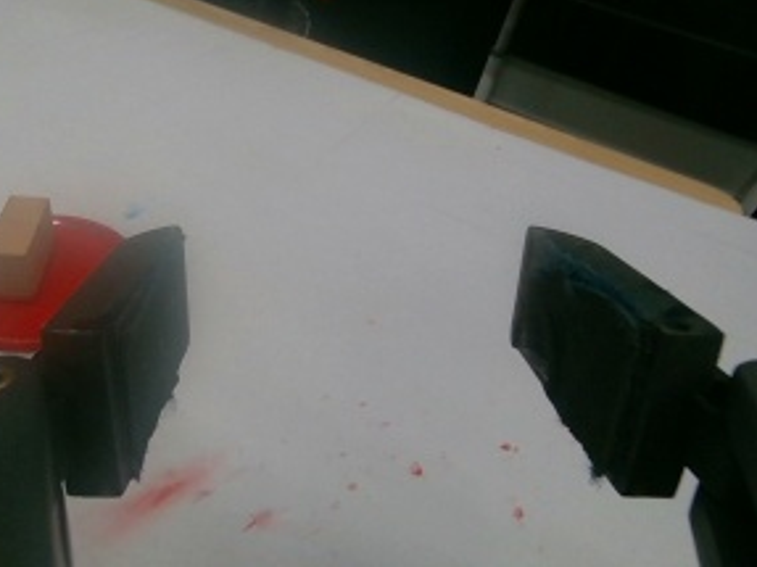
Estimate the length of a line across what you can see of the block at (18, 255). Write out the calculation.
True span ≈ 4.0 cm
Edges: (18, 196), (18, 299)
Apparent span = 299 - 196 = 103 px
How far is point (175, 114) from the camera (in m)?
0.377
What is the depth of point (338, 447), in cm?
20.5
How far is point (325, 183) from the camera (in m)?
0.344
